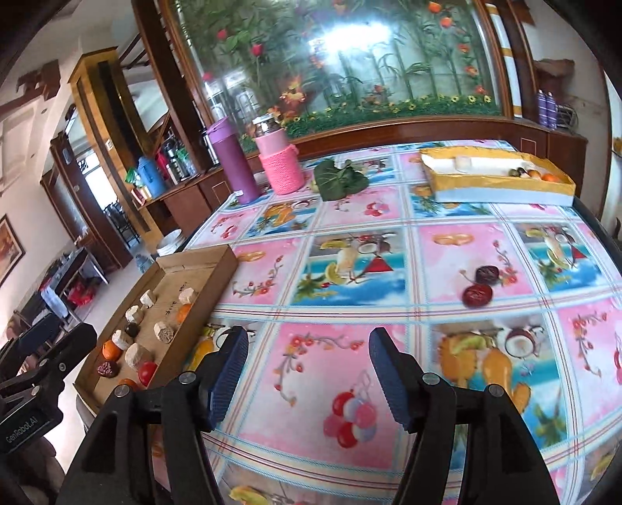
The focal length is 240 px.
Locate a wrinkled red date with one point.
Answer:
(108, 368)

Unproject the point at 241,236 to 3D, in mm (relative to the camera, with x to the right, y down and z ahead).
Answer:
(-122, -59, 433)

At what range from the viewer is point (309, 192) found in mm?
495

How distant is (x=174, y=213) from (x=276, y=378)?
5.992 ft

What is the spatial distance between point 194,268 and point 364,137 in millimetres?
1155

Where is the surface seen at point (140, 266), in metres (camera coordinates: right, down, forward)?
(-1.586, -0.016, 1.870)

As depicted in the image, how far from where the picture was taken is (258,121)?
1.405ft

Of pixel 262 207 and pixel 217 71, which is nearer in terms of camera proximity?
pixel 262 207

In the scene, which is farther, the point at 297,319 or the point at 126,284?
the point at 126,284

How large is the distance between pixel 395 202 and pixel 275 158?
0.882 ft

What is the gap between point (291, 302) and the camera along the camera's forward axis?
0.264m

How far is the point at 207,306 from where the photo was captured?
28.1cm

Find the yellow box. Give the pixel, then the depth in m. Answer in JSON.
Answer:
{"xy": [502, 187], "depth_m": 0.252}

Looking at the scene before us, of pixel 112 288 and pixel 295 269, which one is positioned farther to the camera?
pixel 112 288

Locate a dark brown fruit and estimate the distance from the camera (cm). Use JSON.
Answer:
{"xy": [131, 329], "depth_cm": 29.2}

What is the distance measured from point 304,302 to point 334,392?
0.361 ft

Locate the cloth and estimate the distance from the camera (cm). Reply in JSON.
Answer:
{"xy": [389, 249], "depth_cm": 27.9}

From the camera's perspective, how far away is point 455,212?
0.956ft

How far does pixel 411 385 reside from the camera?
0.229ft

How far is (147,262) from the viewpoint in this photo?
1.912 m

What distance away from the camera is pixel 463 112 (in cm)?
90.2
